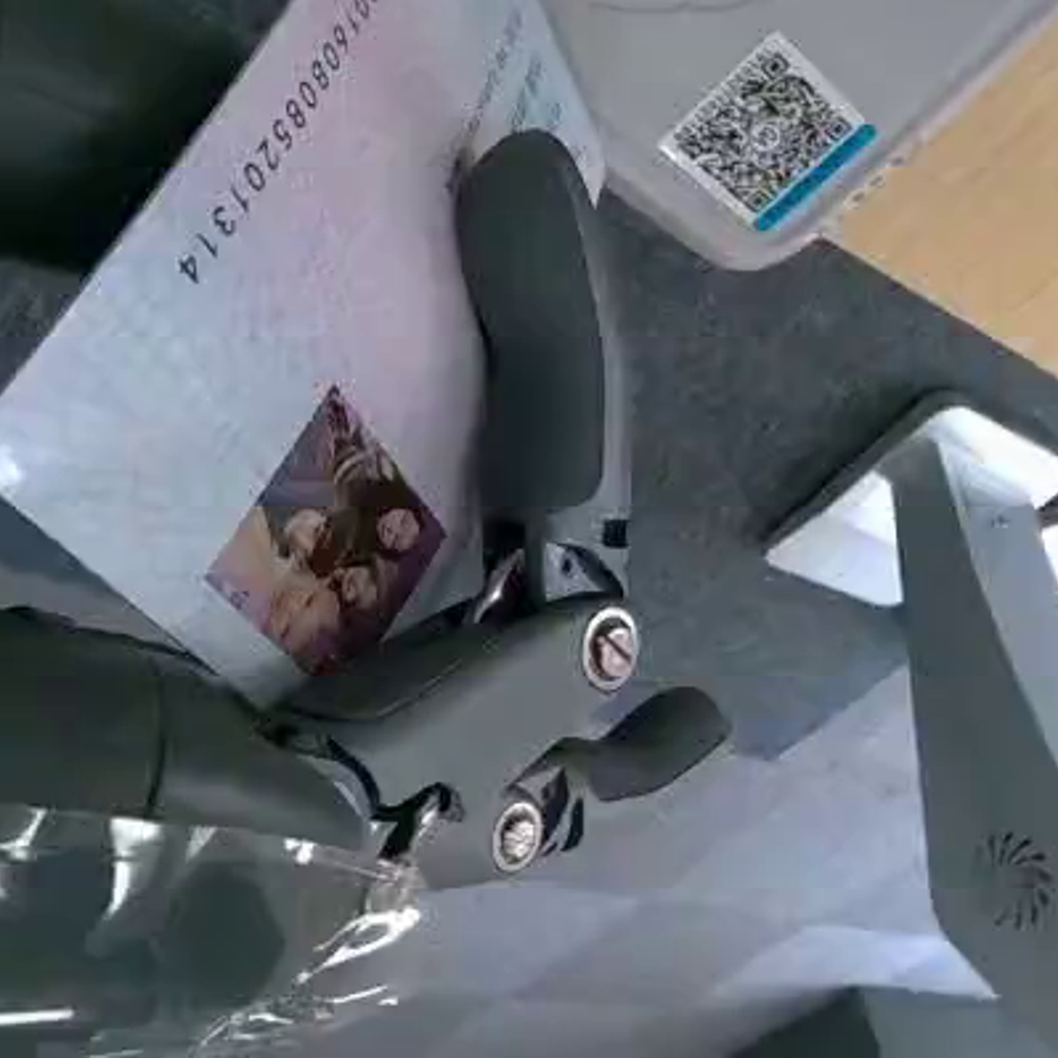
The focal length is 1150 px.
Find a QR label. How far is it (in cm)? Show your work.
Pixel: (770, 136)
Edge pixels: (713, 194), (826, 81)
Apparent size = √((826 − 713)² + (194 − 81)²) = 160 px
Real size ≈ 2.2 cm
Distance from the camera = focal length × real size / apparent size = 1150 × 2.2 / 160 = 15.8 cm
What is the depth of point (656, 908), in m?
2.339
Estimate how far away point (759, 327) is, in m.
1.254
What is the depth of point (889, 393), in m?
1.367
